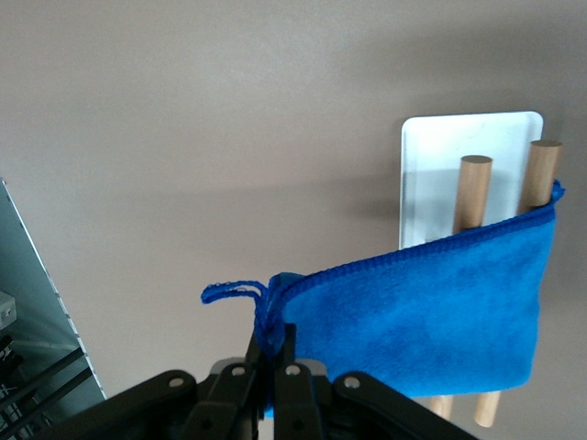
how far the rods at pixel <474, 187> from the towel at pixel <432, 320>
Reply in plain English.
Roughly 7.6 centimeters in a straight line.

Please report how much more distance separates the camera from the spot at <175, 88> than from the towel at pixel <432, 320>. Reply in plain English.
It's 15.5 centimeters deeper.

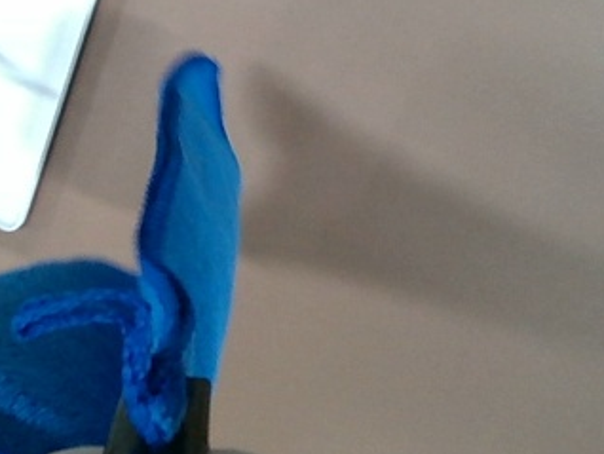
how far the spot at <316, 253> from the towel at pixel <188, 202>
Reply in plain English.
Roughly 32.8 centimeters in a straight line.

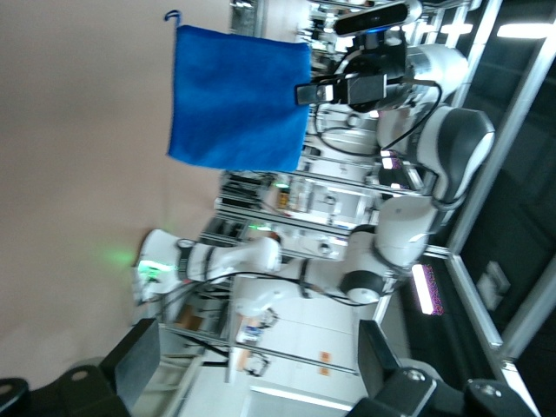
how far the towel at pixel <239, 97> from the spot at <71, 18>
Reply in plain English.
Roughly 37.4 centimeters in a straight line.

